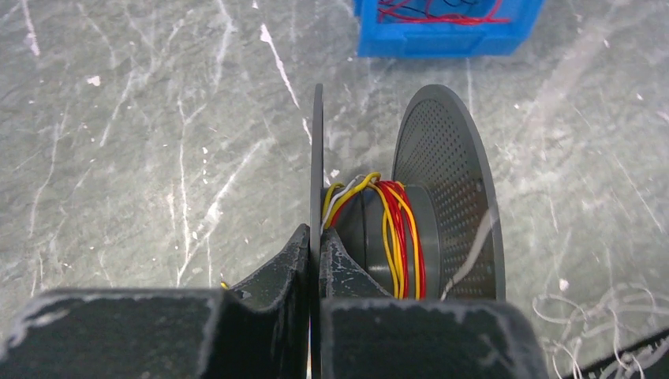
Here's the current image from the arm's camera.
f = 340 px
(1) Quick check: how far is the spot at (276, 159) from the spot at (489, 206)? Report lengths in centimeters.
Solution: 23.7 cm
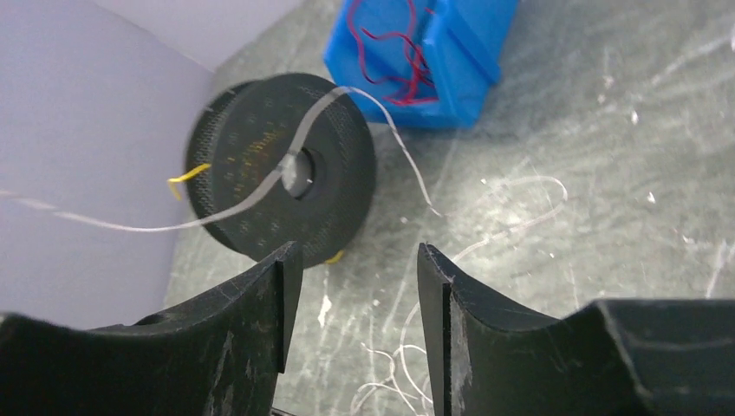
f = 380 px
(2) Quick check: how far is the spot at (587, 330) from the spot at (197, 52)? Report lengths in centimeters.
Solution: 106.0 cm
